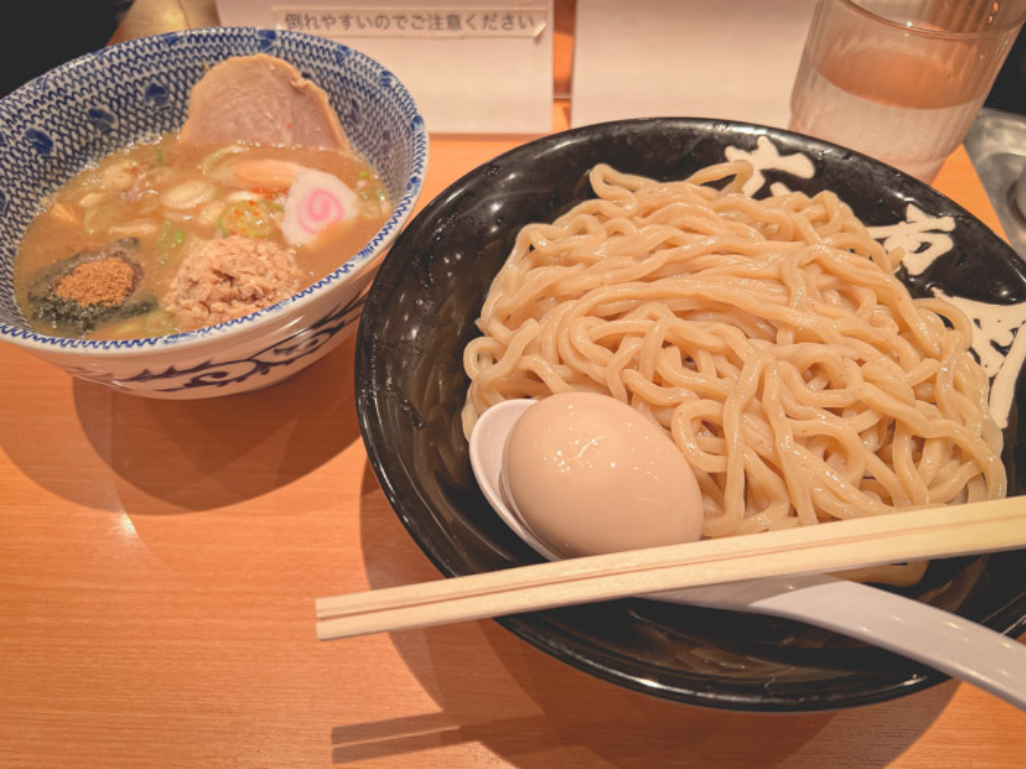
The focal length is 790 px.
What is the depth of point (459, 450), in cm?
23.5
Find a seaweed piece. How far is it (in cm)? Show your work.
Location: (90, 289)
Opposite edges: (32, 308), (141, 273)
Span in pixels = √((141 − 32)² + (308 − 273)²) = 114 px
Actual span ≈ 3.7 cm
Distance = focal length × actual span / span in pixels = 790 × 3.7 / 114 = 25.6 cm
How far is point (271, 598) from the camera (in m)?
0.23
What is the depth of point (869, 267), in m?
0.26
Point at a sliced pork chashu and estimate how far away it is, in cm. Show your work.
Location: (261, 107)
Opposite edges: (189, 97), (337, 117)
Span in pixels = √((337 − 189)² + (117 − 97)²) = 149 px
Actual span ≈ 5.6 cm
Distance = focal length × actual span / span in pixels = 790 × 5.6 / 149 = 29.7 cm
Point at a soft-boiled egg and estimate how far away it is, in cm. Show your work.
Location: (598, 478)
Opposite edges: (507, 440), (701, 520)
Span in pixels = √((701 − 507)² + (520 − 440)²) = 210 px
Actual span ≈ 5.4 cm
Distance = focal length × actual span / span in pixels = 790 × 5.4 / 210 = 20.3 cm
